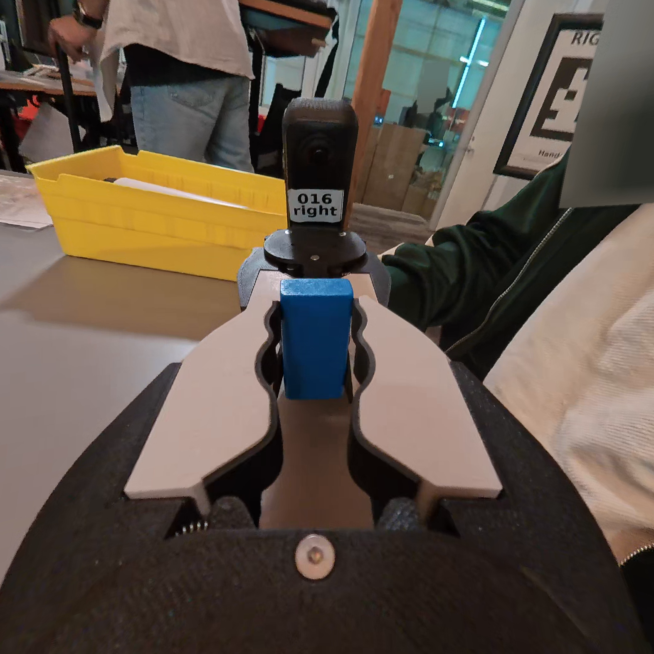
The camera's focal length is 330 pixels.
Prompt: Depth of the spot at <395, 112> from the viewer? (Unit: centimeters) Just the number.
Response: 435

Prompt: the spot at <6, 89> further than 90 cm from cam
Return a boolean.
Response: true

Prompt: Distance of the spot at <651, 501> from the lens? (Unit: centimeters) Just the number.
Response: 20

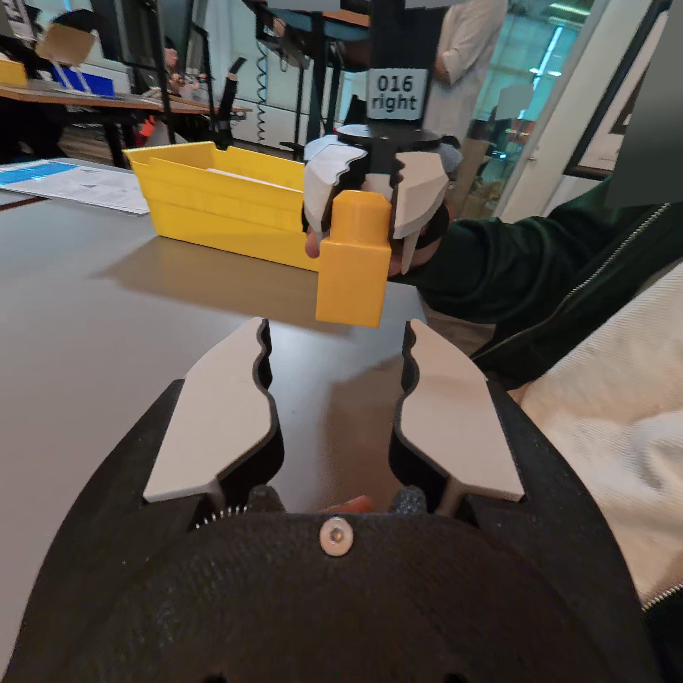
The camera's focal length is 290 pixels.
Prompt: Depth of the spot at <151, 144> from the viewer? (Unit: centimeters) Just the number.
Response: 267

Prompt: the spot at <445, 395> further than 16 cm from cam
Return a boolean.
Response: false

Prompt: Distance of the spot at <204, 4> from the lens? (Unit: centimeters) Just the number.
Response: 116

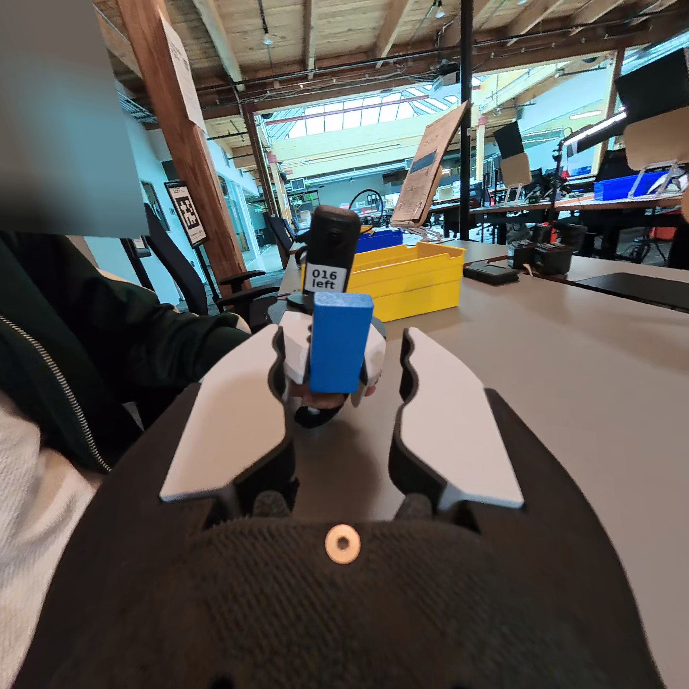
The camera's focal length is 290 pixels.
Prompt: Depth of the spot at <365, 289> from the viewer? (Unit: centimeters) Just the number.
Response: 49

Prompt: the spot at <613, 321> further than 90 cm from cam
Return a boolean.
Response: false

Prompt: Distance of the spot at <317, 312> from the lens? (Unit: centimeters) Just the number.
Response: 14

